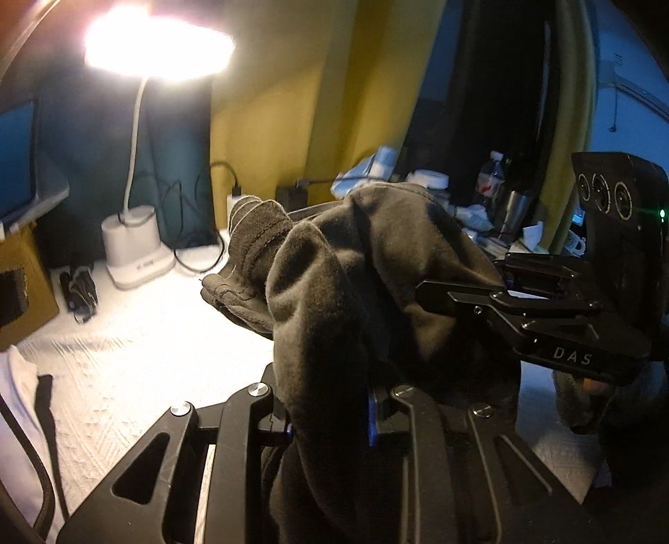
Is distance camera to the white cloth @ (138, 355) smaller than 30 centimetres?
yes

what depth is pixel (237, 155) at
32.3 centimetres

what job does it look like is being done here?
handling or folding a garment

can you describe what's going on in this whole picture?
two black grippers are holding up a dark, soft garment over a table or bed with a white textured cover. a lit white lamp stands on the left in front of a yellow curtain, and a bottle and other clutter sit in the back on the right. the gripper on the right has round lenses on it and the letters das on its arm.

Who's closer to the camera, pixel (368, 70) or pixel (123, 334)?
pixel (123, 334)

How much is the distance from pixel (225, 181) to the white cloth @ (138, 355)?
26.4 centimetres

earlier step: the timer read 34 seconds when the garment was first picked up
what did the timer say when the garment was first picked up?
it read 34 seconds.

